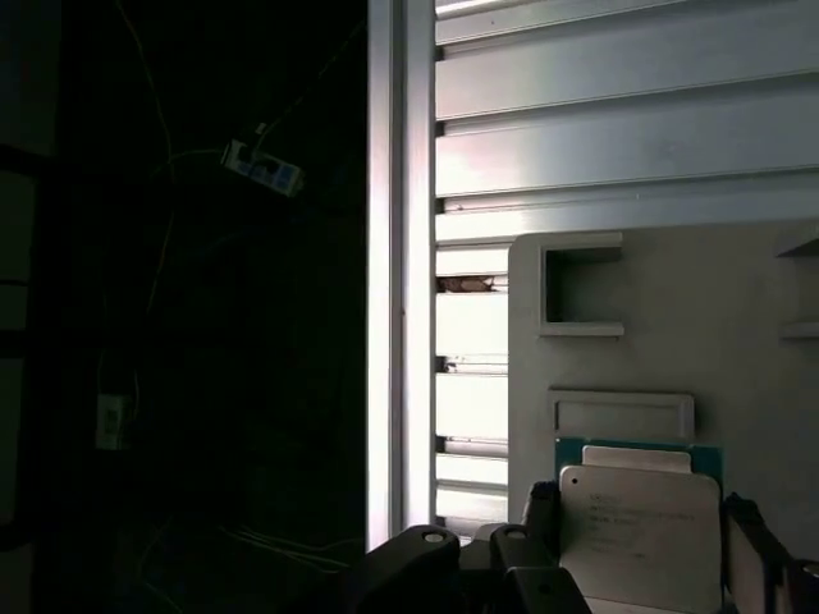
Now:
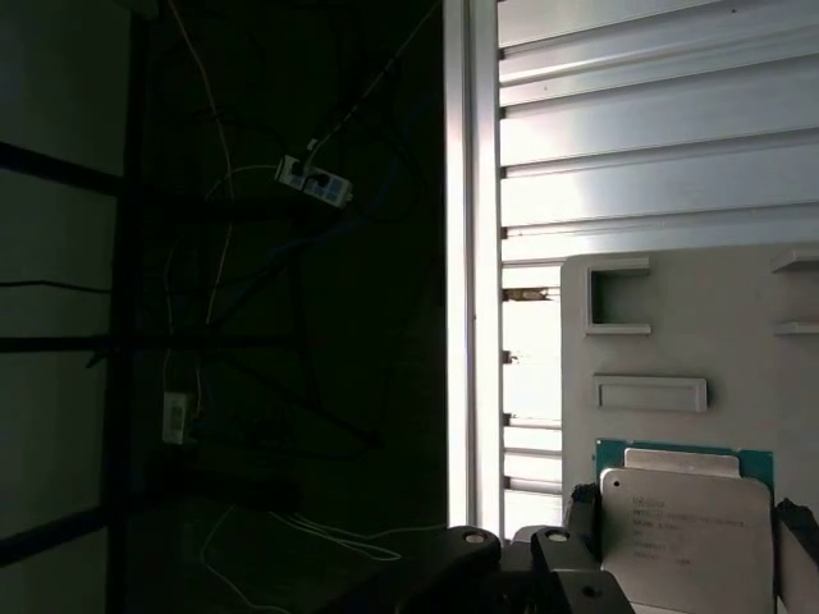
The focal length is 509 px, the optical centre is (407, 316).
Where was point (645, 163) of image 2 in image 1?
[618, 116]
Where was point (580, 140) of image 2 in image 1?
[538, 87]
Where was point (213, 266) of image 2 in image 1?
[152, 257]
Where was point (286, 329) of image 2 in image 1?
[230, 326]
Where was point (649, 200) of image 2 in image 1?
[622, 164]
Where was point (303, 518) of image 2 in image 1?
[247, 529]
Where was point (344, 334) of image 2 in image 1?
[293, 332]
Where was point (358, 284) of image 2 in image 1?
[308, 279]
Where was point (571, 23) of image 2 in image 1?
out of view
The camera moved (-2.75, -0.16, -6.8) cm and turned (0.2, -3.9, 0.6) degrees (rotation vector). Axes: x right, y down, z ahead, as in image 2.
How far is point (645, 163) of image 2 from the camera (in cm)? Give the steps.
Match in image 1: (618, 116)
Lens distortion: small
Without the rotation = (618, 116) rotated by (-0.2, 3.9, -0.6) degrees = (657, 109)
Shift in y = 109 - 163 = -54 px
Pixels from centre = 109 - 316 = -207 px
Depth = (focal length * move down - pixels from centre * move ahead) / shift = (509 * (-0.16) - (-207) * (-6.8)) / (-54) = (-81.44 - 1407.6) / (-54) = -1489.04 / (-54) = 27.6 cm
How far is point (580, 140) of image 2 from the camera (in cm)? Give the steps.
Match in image 1: (538, 87)
Lens distortion: small
Without the rotation = (538, 87) rotated by (-0.2, 3.9, -0.6) degrees = (573, 83)
Shift in y = 83 - 140 = -57 px
Pixels from centre = 83 - 316 = -233 px
Depth = (focal length * move down - pixels from centre * move ahead) / shift = (509 * (-0.16) - (-233) * (-6.8)) / (-57) = (-81.44 - 1584.4) / (-57) = -1665.84 / (-57) = 29.2 cm
